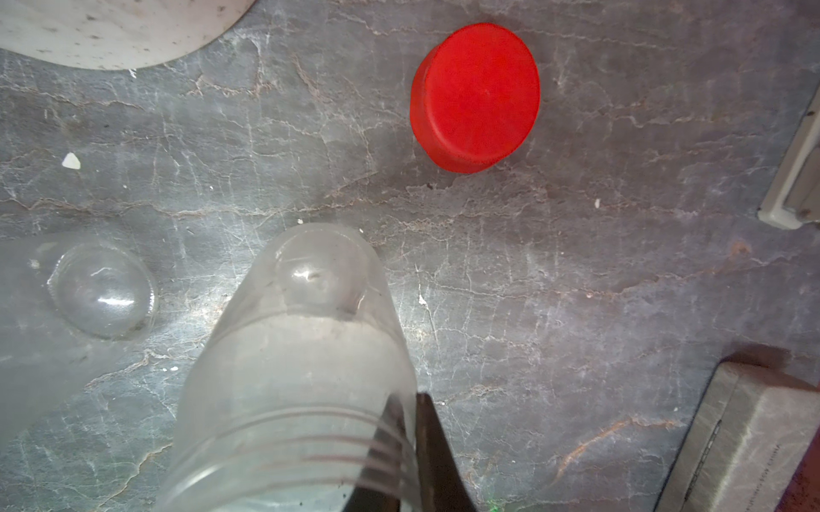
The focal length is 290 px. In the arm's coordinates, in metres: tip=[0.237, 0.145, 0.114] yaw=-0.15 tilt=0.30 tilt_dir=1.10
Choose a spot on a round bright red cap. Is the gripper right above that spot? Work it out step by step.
Round bright red cap: at (476, 86)
Spot straight below the gripper: (392, 300)
Offset right in the picture ≈ 0.042 m
Offset up in the picture ≈ 0.119 m
Picture right, in the arm's axes = (cos(yaw), sin(yaw)) = (cos(-0.15), sin(-0.15)) = (0.989, -0.149)
Picture up, in the arm's axes = (-sin(yaw), cos(yaw)) = (0.149, 0.989)
Move = offset right × picture right + offset up × picture up = 0.042 × (0.989, -0.149) + 0.119 × (0.149, 0.989) = (0.059, 0.111) m
Target = tip + move = (0.237, 0.145) + (0.059, 0.111) = (0.296, 0.256) m
Length of the move = √(0.059² + 0.111²) = 0.126 m
Lined up (within 0.02 m)? 0.126 ≥ 0.02, so no
